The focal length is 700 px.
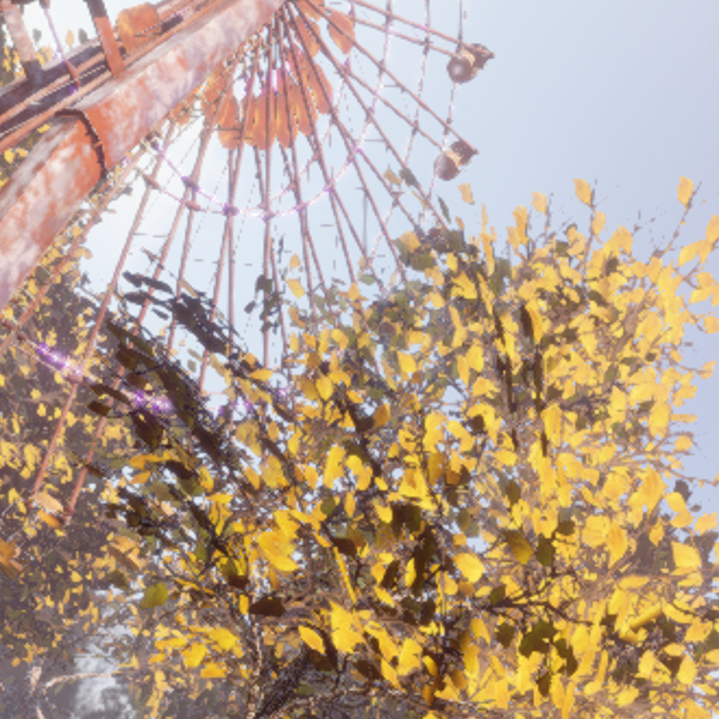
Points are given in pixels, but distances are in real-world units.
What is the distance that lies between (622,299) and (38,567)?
3880 centimetres

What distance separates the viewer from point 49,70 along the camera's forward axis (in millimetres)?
23041

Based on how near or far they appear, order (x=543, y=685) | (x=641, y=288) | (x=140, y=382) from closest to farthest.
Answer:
1. (x=543, y=685)
2. (x=140, y=382)
3. (x=641, y=288)

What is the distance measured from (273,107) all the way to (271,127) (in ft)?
2.39

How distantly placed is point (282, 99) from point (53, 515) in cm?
1822

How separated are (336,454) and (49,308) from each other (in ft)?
167

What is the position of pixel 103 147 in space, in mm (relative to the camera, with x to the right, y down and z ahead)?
(-6752, -5477, 18386)

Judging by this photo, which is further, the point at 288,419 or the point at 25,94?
the point at 25,94

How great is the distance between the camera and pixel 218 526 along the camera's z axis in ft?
37.7

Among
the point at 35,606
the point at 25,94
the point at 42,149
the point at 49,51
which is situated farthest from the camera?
the point at 49,51

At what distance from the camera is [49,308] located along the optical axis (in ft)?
176

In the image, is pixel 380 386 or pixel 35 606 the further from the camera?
pixel 35 606

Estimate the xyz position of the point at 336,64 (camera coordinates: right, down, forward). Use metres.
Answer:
(-1.10, -12.43, 31.14)

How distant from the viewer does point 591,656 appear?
7.47m

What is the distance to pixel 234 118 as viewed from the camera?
1144 inches

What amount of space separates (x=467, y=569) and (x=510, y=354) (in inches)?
133

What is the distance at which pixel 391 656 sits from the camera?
31.5 feet

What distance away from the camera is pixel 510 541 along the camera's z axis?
32.0 ft

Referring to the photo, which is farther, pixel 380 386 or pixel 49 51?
pixel 49 51

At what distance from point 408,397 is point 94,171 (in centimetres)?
1215

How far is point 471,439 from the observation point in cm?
1008

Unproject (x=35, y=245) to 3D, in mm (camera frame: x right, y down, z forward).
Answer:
(-8026, -2762, 16985)

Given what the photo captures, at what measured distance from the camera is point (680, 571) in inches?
523
